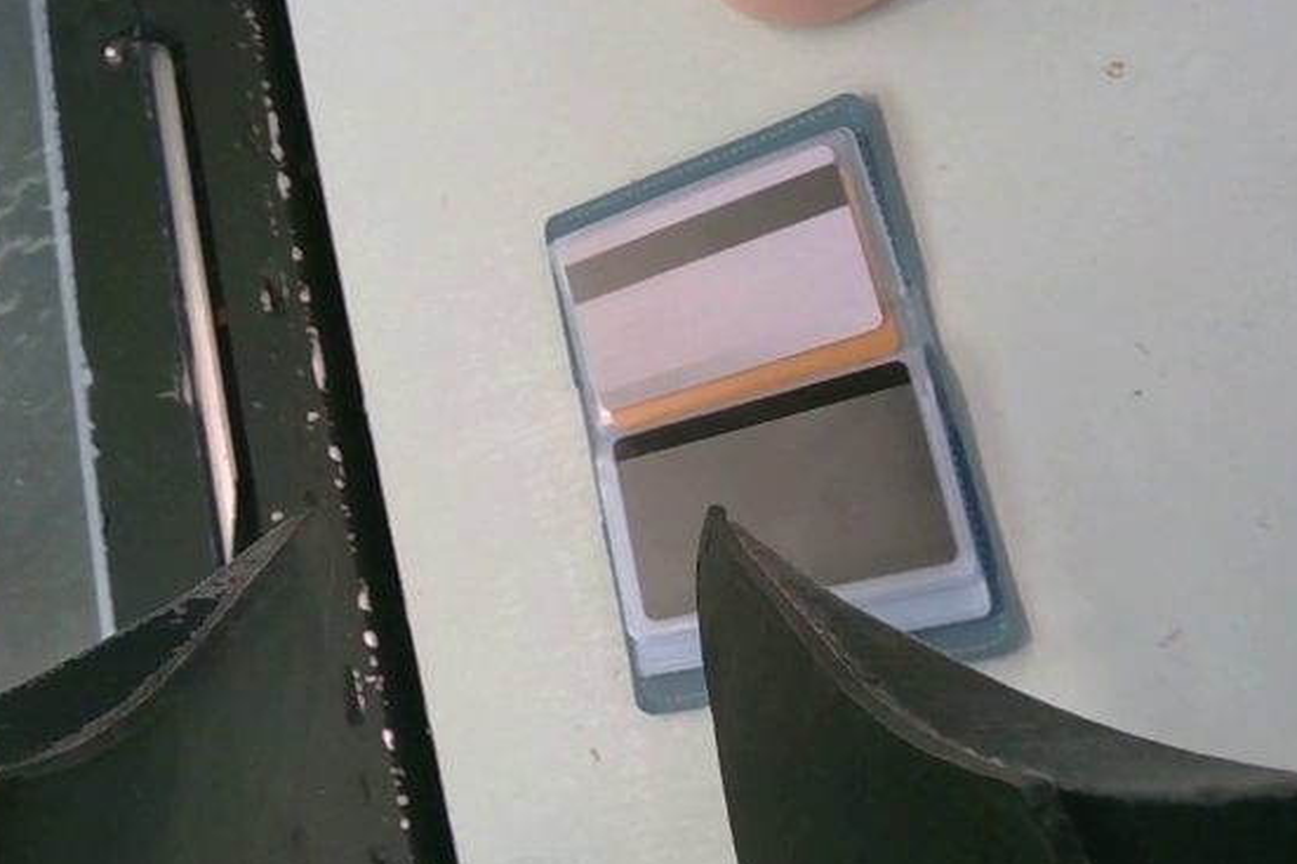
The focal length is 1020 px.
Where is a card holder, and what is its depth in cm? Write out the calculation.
Pixel: (766, 384)
Edges: (594, 461), (944, 368)
Apparent size = sqrt((944 - 594)^2 + (461 - 368)^2) = 362 px
Actual size: about 10.0 cm
Distance from the camera = focal length * actual size / apparent size = 1020 * 10.0 / 362 = 28.2 cm
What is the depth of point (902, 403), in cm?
26.4
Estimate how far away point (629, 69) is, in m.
0.330
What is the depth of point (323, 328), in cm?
37.8
